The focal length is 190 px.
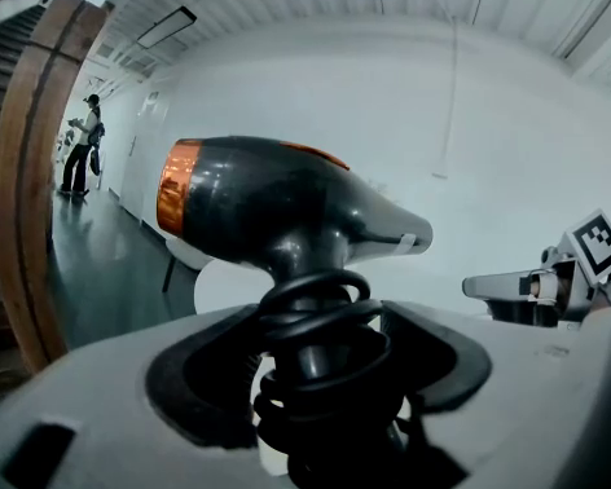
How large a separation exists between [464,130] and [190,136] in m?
2.317

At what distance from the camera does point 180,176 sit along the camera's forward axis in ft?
0.296

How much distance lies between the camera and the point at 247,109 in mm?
1347

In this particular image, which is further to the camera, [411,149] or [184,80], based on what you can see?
[184,80]

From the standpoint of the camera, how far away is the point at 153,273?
57.18 inches

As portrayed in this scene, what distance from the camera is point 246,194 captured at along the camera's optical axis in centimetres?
9.3

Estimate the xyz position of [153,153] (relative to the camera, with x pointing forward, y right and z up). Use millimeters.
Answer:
(1949, -1948, 1075)

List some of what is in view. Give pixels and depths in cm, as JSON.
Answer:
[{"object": "dryer", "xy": [273, 205], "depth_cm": 9.6}]

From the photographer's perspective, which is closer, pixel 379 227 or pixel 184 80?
pixel 379 227

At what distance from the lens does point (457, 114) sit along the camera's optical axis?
810mm

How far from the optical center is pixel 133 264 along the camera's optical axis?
4.704ft

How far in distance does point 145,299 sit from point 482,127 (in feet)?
7.974

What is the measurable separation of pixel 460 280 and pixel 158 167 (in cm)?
301.4

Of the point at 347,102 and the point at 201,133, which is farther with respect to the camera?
the point at 201,133

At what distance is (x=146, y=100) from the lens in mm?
2052

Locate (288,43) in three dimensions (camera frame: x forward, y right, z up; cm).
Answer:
(113.6, -17.3, 169.5)

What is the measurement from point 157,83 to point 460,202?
3948 mm

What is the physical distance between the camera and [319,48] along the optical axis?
3.452 feet
